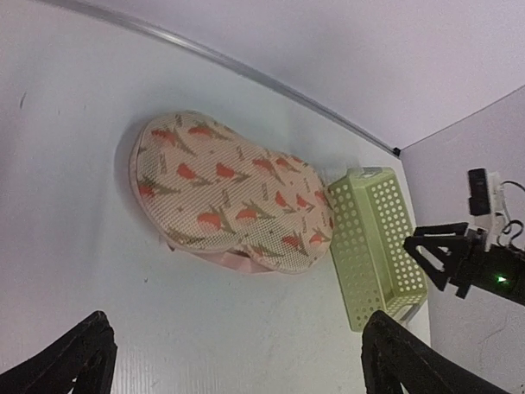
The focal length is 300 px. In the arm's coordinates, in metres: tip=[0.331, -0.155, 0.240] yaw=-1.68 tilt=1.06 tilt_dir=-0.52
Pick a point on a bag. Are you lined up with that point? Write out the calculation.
Bag: at (230, 201)
Spot straight below the gripper: (108, 319)
Gap right in the image ≈ 0.097 m
Gap up in the image ≈ 0.132 m
Image right, in the arm's axes = (cos(yaw), sin(yaw)) = (cos(-1.68), sin(-1.68)) = (-0.109, -0.994)
Image up, in the arm's axes = (-sin(yaw), cos(yaw)) = (0.994, -0.109)
Move = gap right * image right + gap up * image up = 0.097 * (-0.109, -0.994) + 0.132 * (0.994, -0.109) = (0.121, -0.111) m
Target = tip + move = (0.331, -0.155) + (0.121, -0.111) = (0.452, -0.266) m
Distance to move = sqrt(0.121^2 + (-0.111)^2) = 0.164 m
Lined up (within 0.02 m)? 0.164 >= 0.02, so no
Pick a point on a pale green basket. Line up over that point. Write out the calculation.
Pale green basket: at (370, 289)
Spot straight below the gripper: (108, 319)
Gap right in the image ≈ 0.371 m
Gap up in the image ≈ 0.048 m
Image right, in the arm's axes = (cos(yaw), sin(yaw)) = (cos(-1.68), sin(-1.68)) = (-0.109, -0.994)
Image up, in the arm's axes = (-sin(yaw), cos(yaw)) = (0.994, -0.109)
Move = gap right * image right + gap up * image up = 0.371 * (-0.109, -0.994) + 0.048 * (0.994, -0.109) = (0.007, -0.374) m
Target = tip + move = (0.331, -0.155) + (0.007, -0.374) = (0.338, -0.529) m
Distance to move = sqrt(0.007^2 + (-0.374)^2) = 0.374 m
Lined up to begin with (within 0.02 m)? 0.374 >= 0.02, so no
